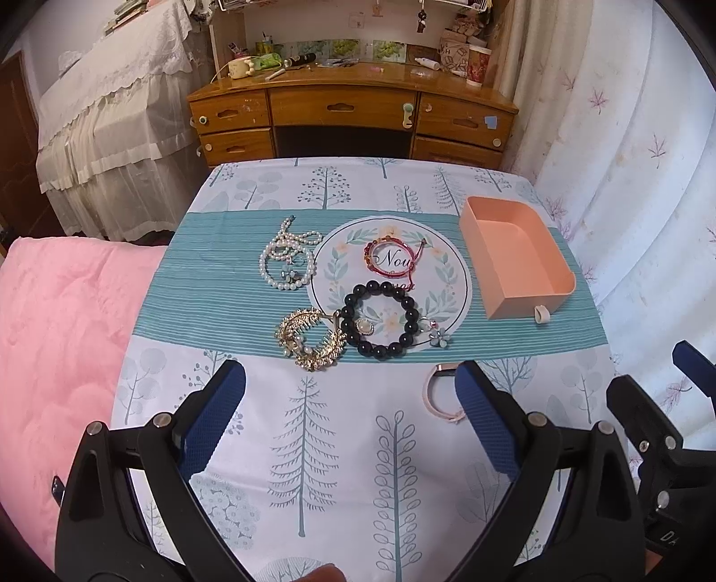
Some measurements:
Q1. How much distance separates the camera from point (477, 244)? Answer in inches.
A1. Approximately 12.8 in.

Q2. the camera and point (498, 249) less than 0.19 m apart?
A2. No.

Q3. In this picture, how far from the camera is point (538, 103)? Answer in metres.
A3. Approximately 0.544 m.

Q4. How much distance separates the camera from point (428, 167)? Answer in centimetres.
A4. Approximately 48.6 cm.

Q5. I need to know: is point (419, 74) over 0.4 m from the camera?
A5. Yes.

